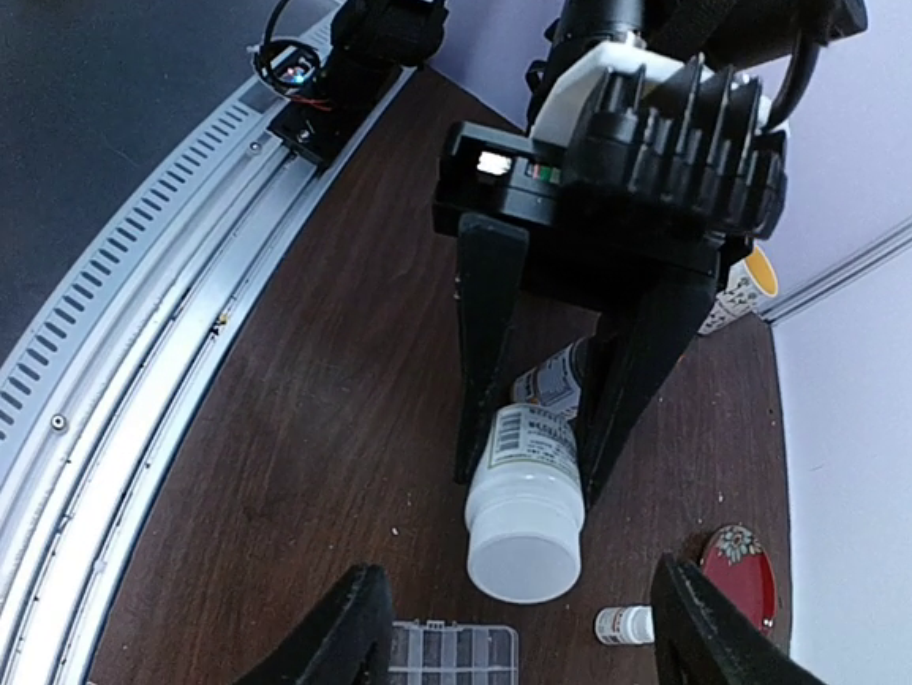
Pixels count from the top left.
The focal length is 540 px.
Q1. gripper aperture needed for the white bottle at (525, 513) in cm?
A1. Approximately 3.0 centimeters.

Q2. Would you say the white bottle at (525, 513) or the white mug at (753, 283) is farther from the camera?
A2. The white mug.

